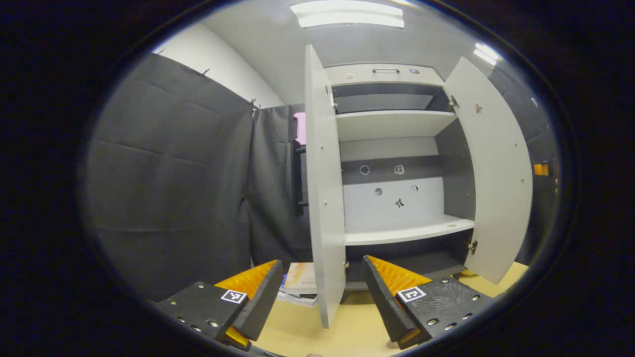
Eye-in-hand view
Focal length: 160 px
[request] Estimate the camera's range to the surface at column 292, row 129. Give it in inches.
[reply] 46.3
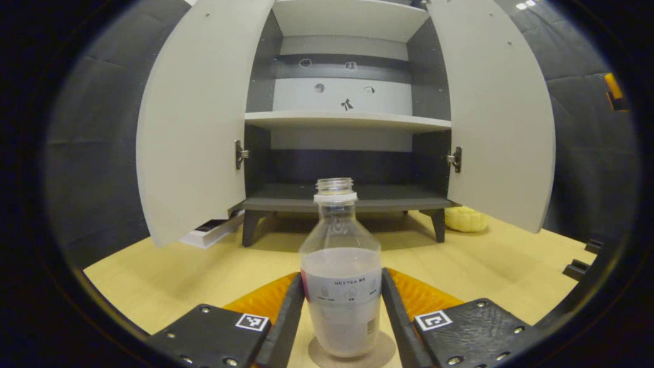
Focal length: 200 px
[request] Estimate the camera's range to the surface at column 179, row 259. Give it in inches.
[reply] 12.7
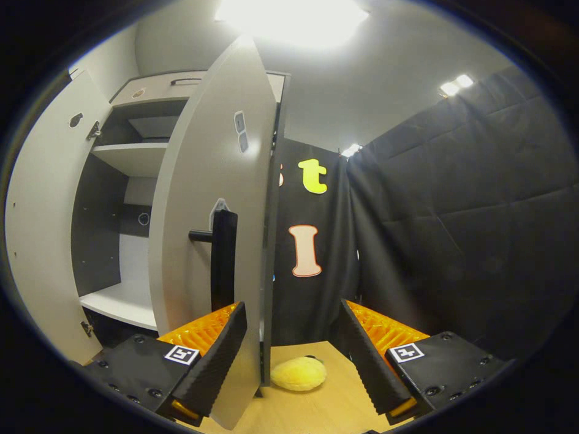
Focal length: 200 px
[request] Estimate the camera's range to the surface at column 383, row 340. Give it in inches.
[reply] 3.1
